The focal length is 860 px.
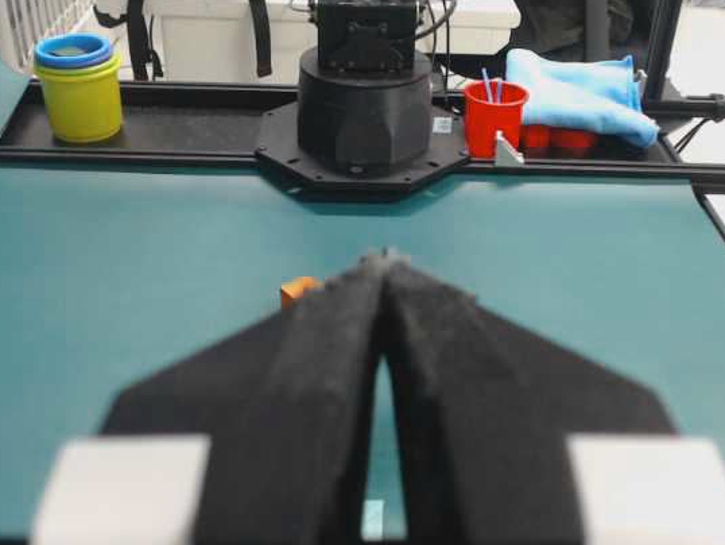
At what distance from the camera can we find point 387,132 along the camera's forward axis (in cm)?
72.4

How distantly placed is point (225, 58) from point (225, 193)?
64.0 cm

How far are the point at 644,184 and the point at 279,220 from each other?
346 millimetres

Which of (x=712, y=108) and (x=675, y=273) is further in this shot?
(x=712, y=108)

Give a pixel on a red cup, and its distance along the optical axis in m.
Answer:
(492, 118), 0.798 m

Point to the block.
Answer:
[298,290]

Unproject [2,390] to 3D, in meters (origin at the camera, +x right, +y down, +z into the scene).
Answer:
(-0.225, 0.074, 0.535)

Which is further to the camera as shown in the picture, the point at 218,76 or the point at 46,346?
the point at 218,76

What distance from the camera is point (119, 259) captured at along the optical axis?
0.669m

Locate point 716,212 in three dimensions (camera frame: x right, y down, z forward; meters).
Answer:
(0.310, -0.053, 0.753)

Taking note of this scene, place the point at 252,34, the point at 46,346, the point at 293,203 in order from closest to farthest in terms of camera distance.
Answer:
the point at 46,346 < the point at 293,203 < the point at 252,34

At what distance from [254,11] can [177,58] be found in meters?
0.165

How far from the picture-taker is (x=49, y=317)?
0.602 m

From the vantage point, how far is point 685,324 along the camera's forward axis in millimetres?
614

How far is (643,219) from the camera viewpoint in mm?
745

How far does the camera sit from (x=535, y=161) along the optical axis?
2.670ft

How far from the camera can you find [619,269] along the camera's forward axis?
26.56 inches

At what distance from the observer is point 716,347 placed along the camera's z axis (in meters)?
0.590

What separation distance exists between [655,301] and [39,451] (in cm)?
43.5
